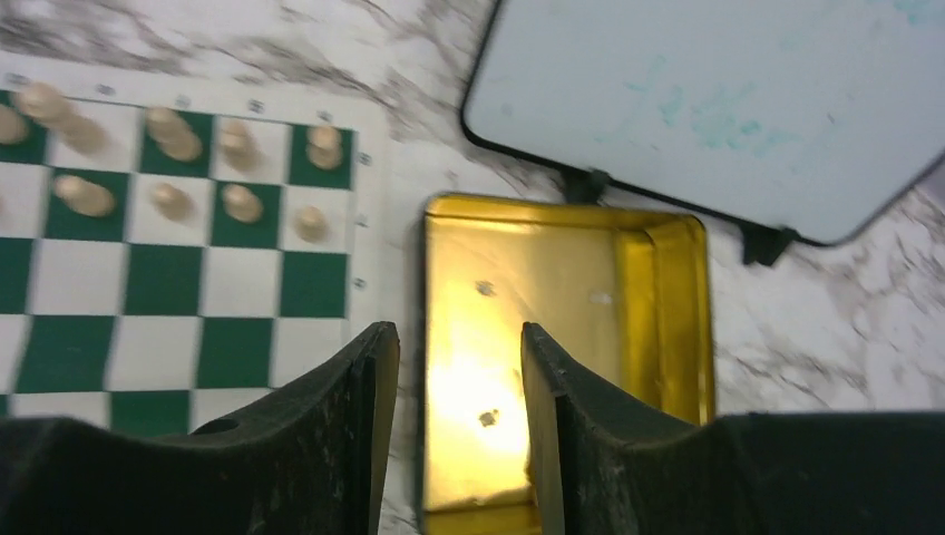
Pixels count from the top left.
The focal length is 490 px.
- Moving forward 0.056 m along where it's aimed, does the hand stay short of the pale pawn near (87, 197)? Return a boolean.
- true
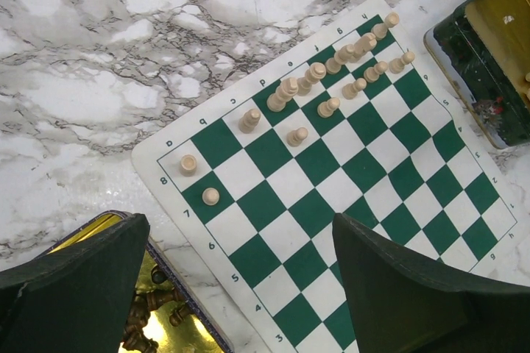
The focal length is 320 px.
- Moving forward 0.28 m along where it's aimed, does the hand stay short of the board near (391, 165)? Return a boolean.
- false
